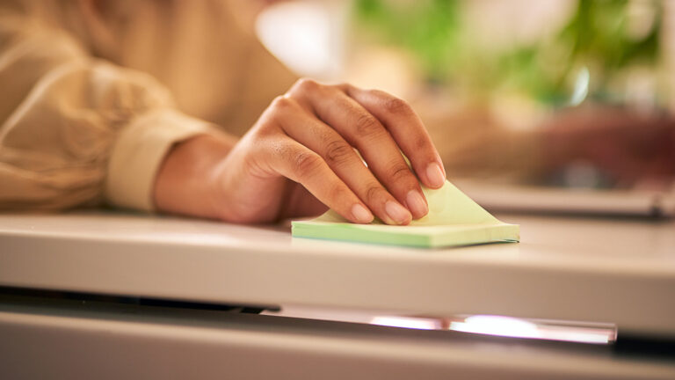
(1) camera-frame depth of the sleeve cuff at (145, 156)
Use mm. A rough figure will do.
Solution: The image puts the sleeve cuff at (145, 156) at a depth of 464 mm.
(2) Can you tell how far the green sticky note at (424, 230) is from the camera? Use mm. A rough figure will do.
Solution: The distance from the camera to the green sticky note at (424, 230) is 321 mm.
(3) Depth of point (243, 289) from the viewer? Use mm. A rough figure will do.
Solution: The depth of point (243, 289) is 304 mm.
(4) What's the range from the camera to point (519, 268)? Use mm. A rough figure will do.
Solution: Looking through the camera, point (519, 268) is about 288 mm away.
